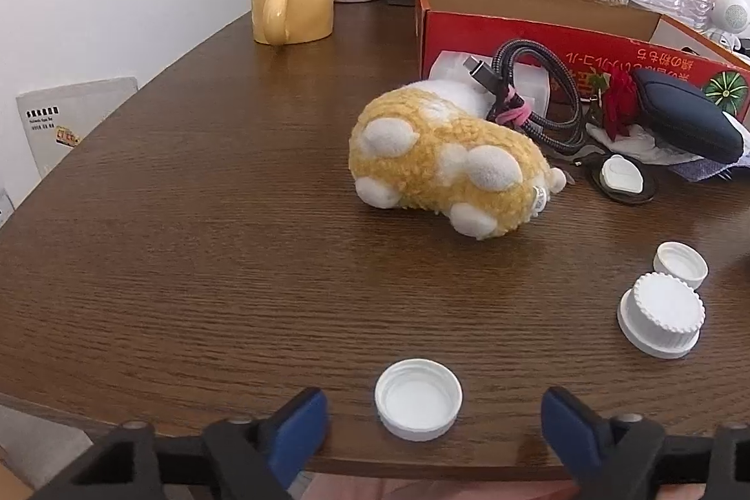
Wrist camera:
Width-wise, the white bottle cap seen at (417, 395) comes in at 0.030 m.
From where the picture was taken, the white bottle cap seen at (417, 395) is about 0.165 m away.
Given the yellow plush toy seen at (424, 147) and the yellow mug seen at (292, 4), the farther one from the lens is the yellow mug.
